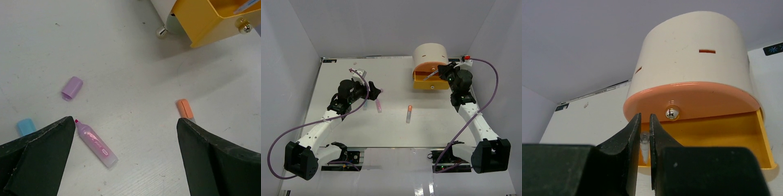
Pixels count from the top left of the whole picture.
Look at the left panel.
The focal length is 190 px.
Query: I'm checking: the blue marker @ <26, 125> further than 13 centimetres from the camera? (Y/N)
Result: Y
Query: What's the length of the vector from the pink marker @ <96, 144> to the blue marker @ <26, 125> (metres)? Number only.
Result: 0.116
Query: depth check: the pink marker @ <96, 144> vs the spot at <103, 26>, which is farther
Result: spot at <103, 26>
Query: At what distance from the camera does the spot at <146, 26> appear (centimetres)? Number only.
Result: 47.3
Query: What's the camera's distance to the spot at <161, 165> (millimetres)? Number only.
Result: 359
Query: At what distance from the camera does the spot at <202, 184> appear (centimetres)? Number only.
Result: 9.6
